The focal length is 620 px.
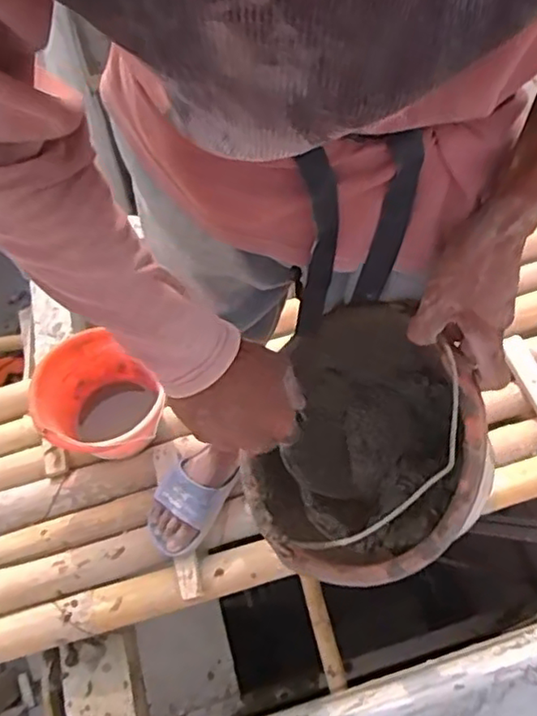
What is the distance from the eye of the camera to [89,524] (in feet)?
3.800

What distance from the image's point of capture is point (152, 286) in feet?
1.361

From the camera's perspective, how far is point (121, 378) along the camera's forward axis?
1.239m

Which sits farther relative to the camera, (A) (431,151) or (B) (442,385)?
(B) (442,385)

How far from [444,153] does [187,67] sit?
0.254 metres

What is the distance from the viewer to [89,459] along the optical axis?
1.207 meters

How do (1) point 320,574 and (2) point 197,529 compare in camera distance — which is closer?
(1) point 320,574

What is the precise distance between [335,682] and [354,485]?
1.825 meters

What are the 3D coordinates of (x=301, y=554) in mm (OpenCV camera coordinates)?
(28, 164, 534)

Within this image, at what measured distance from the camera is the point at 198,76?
238mm

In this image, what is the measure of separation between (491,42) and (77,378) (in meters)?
1.084

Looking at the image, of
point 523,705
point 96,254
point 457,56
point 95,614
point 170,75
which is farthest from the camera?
point 95,614

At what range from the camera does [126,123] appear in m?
0.493

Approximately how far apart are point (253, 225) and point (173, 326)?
0.364ft

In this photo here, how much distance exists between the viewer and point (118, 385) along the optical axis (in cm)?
125.4

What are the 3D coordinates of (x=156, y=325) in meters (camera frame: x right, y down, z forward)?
(-0.075, -0.023, 0.422)

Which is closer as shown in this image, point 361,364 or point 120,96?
point 120,96

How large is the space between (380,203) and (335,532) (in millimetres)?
304

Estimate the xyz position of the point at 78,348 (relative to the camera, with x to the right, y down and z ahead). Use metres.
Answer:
(-0.349, -0.020, 1.166)

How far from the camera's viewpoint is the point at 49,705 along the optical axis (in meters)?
1.123

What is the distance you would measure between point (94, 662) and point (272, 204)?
965 mm

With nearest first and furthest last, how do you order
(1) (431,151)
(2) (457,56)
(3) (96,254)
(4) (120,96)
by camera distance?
(2) (457,56) → (3) (96,254) → (1) (431,151) → (4) (120,96)

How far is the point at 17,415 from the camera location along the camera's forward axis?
4.345 feet
